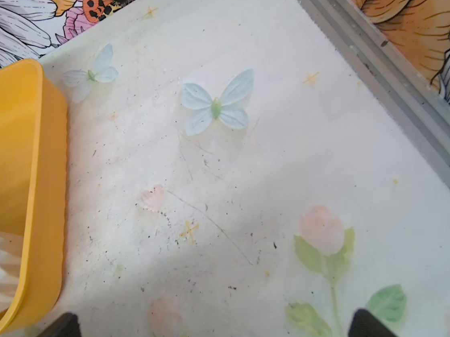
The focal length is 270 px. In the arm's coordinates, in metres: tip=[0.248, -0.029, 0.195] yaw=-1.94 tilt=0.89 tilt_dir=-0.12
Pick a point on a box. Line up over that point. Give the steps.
Box: at (49, 167)
Where the gripper would land: (268, 302)
Error right in the picture ≈ -0.260 m
Error up in the picture ≈ 0.141 m
Picture right, in the arm's axes = (cos(yaw), sin(yaw)) = (cos(-1.94), sin(-1.94)) = (-0.361, -0.933)
Picture up, in the arm's axes = (-sin(yaw), cos(yaw)) = (0.933, -0.361)
Move = error right × picture right + error up × picture up = -0.260 × (-0.361, -0.933) + 0.141 × (0.933, -0.361) = (0.225, 0.192) m
Target = tip + move = (0.248, -0.029) + (0.225, 0.192) = (0.473, 0.163) m
Length of the move = √(0.225² + 0.192²) = 0.296 m
Lined up before the move (within 0.02 m)? 0.296 ≥ 0.02, so no
